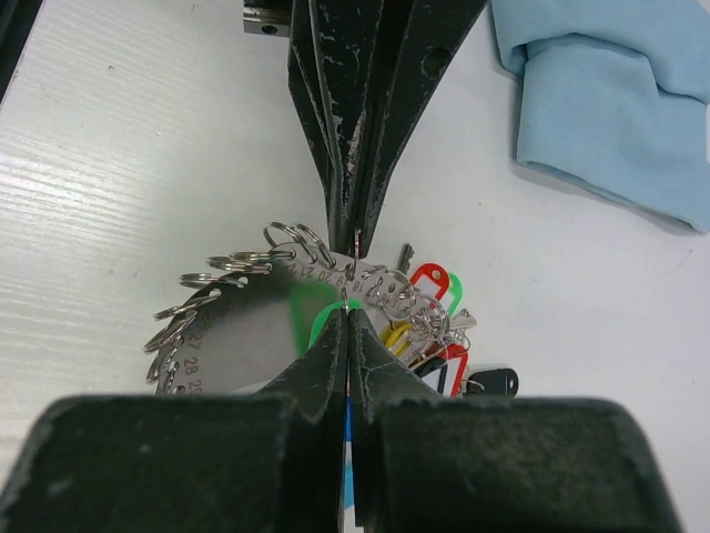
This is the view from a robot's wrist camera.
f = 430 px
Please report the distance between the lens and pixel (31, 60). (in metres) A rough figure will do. Approx. 0.19 metres
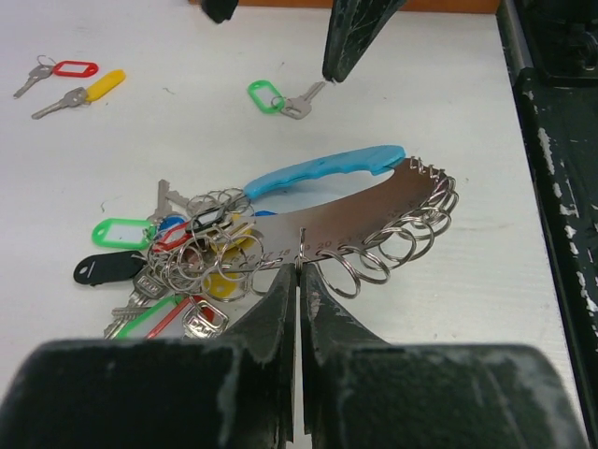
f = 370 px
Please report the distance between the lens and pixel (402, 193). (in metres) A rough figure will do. Approx. 0.16 metres
